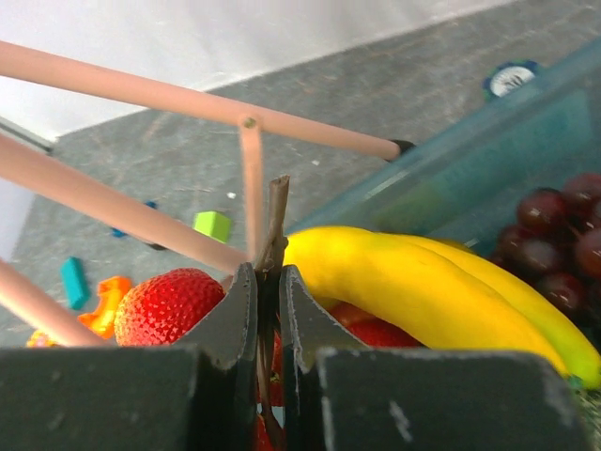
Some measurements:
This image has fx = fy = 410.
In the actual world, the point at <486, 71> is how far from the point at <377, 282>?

Roughly 234 millimetres

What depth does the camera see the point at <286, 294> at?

Roughly 110 millimetres

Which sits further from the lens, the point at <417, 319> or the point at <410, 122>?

The point at <410, 122>

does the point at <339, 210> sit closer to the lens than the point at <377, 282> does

No

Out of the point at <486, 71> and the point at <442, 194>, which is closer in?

The point at <442, 194>

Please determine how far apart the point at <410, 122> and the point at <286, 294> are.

Roughly 265 millimetres

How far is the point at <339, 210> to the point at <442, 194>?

Roughly 62 millimetres

